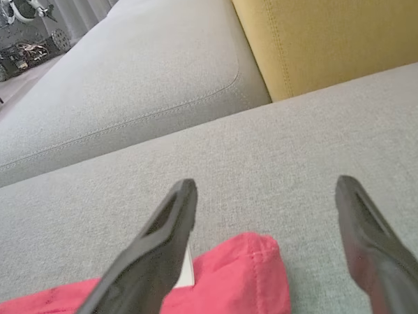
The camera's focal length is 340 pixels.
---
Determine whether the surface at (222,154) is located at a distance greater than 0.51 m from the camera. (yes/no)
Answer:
No
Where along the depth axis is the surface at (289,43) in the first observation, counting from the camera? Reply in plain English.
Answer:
Around 0.466 m.
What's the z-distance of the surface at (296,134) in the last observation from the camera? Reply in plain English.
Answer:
Approximately 0.300 m.
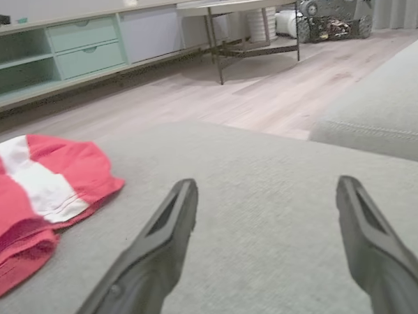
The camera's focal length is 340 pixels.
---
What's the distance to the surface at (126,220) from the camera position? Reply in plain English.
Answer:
I'd say 0.321 m.
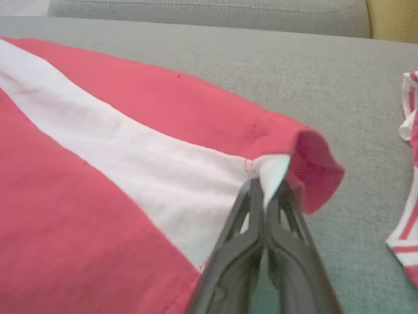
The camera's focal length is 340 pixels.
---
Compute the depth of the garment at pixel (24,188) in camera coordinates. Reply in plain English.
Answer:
That's 0.135 m.
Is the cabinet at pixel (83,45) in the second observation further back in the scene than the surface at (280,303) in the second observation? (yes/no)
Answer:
Yes
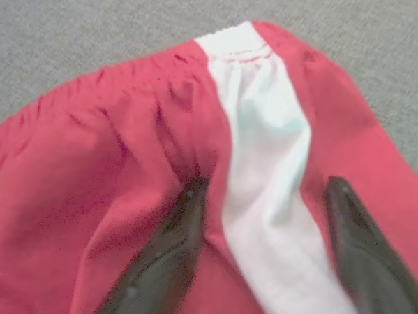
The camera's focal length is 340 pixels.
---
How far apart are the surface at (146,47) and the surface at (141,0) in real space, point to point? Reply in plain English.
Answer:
Around 0.034 m, point to point.
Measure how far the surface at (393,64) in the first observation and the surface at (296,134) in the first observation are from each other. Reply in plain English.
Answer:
approx 0.278 m
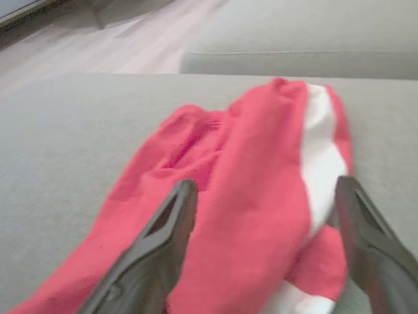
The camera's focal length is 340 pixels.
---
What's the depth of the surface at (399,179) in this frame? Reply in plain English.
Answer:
Somewhere near 0.242 m.
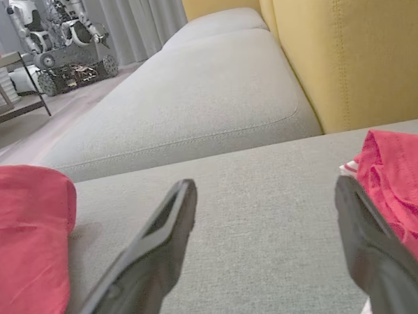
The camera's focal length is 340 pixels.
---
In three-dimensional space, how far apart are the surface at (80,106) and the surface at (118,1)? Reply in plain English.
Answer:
My estimate is 1.529 m.
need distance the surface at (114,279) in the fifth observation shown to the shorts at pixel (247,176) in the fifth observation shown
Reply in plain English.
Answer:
Around 0.151 m, point to point.
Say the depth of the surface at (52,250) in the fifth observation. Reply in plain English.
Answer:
I'd estimate 0.291 m.
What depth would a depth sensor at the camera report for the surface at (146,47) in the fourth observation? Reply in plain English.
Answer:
Its depth is about 0.161 m.
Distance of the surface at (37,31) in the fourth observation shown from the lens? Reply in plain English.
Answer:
Its depth is about 0.183 m.
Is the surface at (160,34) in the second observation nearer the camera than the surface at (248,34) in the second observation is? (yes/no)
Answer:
Yes
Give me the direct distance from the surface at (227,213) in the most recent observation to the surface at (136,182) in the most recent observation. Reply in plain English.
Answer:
Approximately 0.162 m.
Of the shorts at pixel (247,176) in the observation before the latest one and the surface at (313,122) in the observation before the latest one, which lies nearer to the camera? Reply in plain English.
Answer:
Should be the shorts at pixel (247,176) in the observation before the latest one.
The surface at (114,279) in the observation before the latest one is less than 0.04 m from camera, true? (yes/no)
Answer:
No
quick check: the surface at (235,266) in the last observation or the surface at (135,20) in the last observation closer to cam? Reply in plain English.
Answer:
The surface at (235,266) in the last observation is nearer.
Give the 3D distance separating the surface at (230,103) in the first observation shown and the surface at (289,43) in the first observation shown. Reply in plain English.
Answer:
Best guess: 0.143 m.
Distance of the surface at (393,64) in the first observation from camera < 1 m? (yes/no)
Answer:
Yes
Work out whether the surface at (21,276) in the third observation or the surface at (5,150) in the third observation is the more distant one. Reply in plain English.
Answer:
The surface at (5,150) in the third observation is more distant.
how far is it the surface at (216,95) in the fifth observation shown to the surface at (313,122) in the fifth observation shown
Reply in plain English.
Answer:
Looks like 0.180 m.
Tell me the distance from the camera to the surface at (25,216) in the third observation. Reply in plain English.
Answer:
It's about 0.128 m away.
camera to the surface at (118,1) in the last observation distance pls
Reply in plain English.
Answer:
Maybe 3.598 m.
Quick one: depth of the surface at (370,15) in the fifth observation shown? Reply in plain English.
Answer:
Approximately 0.566 m.
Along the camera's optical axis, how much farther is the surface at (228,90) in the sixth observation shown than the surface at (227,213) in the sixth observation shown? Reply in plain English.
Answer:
The surface at (228,90) in the sixth observation shown is farther by 0.422 m.
